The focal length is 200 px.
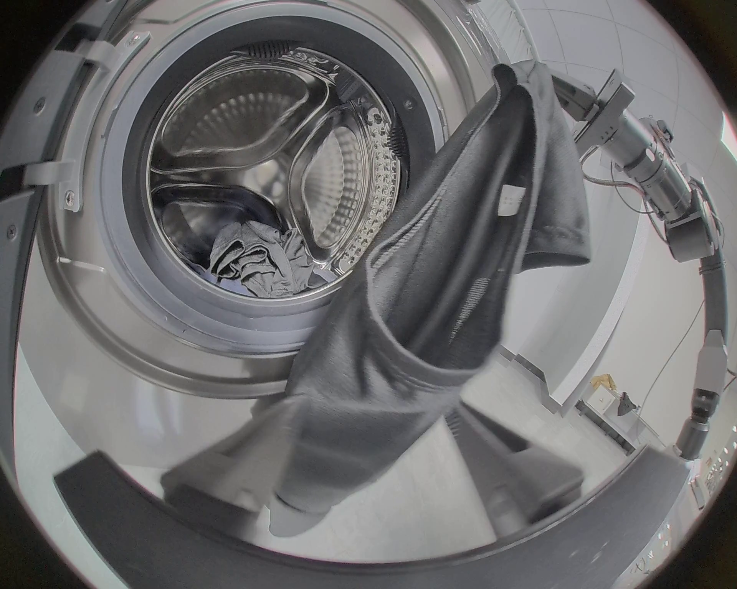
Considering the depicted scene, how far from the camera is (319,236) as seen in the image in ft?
1.577

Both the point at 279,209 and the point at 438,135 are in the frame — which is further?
the point at 279,209

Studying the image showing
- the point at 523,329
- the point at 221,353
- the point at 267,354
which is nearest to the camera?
the point at 221,353

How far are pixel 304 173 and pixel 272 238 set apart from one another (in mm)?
185

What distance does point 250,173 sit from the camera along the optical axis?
0.309 meters

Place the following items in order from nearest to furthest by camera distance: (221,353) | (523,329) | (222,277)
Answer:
(221,353), (222,277), (523,329)

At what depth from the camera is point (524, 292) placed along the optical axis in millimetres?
1880

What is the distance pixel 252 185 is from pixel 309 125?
0.166m

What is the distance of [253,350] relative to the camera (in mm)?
180

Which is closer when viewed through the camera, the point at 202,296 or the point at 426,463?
the point at 202,296

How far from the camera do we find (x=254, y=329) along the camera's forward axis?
0.588 ft

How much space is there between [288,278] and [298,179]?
23.3cm

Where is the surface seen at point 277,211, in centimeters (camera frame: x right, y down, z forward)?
(-18.6, -17.2, 37.8)

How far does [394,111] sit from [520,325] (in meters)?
2.519

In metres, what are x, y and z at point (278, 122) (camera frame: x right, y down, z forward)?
(-0.168, -0.328, 0.286)

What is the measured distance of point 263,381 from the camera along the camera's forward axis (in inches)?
8.09

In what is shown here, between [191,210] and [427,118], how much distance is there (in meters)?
0.424

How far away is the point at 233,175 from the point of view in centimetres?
29.5

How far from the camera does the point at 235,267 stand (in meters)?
0.236

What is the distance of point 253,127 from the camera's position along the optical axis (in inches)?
10.61

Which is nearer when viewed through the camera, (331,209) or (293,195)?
(293,195)

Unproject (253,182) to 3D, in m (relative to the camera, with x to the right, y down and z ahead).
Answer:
(-0.218, -0.214, 0.321)

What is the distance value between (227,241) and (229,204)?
0.163 m
